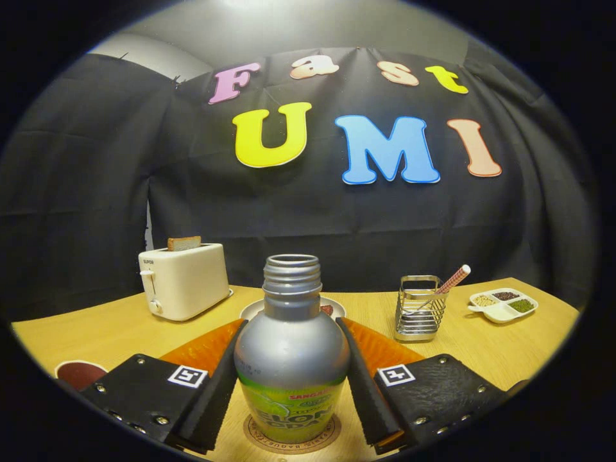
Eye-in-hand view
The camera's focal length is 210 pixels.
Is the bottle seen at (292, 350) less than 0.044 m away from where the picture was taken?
no
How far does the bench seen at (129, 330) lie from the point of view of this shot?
0.256 m
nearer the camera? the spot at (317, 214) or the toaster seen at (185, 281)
the toaster seen at (185, 281)
